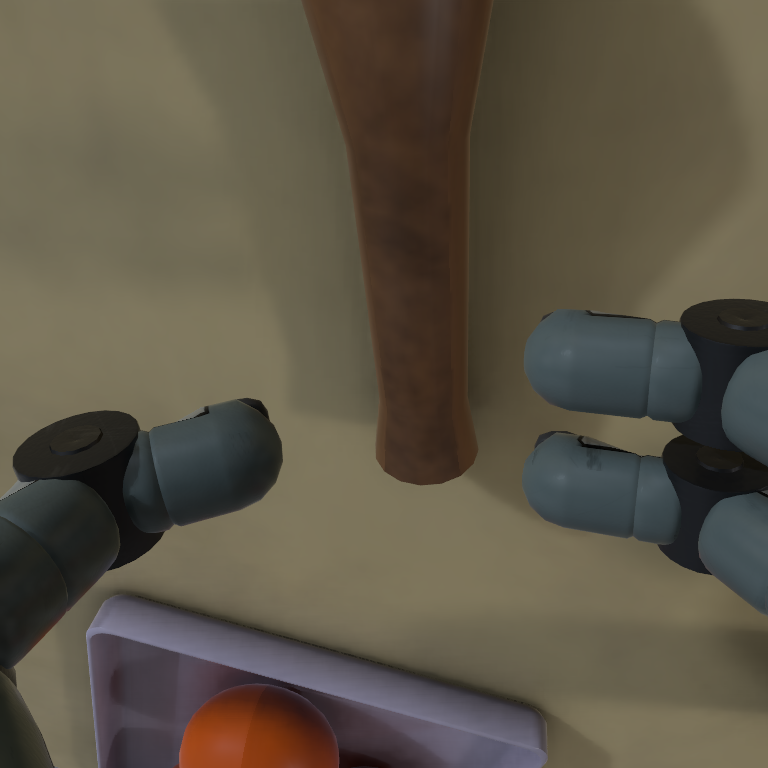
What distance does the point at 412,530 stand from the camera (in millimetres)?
243

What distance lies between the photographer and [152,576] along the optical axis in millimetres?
286

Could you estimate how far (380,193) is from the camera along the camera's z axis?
0.138m

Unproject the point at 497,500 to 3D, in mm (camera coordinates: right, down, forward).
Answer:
(38, 39, 228)

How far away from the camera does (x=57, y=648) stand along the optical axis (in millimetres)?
337

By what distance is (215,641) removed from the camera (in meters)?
0.286

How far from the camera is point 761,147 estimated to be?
0.493 ft

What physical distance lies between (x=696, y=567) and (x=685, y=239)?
0.090 meters

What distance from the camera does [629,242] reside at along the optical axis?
0.551ft

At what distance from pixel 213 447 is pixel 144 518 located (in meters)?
0.015

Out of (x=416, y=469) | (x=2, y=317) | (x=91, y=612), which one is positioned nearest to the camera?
(x=416, y=469)

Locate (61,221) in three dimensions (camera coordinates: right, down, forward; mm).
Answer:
(-89, -45, 190)

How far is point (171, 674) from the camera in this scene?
0.328 metres

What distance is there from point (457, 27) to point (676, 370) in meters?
0.069

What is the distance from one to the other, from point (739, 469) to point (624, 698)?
22.3 cm

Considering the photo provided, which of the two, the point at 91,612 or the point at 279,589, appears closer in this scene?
the point at 279,589

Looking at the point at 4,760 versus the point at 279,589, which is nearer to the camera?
the point at 4,760

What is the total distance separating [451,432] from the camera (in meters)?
0.180

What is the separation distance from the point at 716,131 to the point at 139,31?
0.131m

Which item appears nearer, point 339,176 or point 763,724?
point 339,176

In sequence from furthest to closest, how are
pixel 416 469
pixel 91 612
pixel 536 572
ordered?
pixel 91 612
pixel 536 572
pixel 416 469

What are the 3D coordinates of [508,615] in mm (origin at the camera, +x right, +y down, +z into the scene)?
(48, 89, 264)

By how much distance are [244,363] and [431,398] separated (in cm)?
6.8
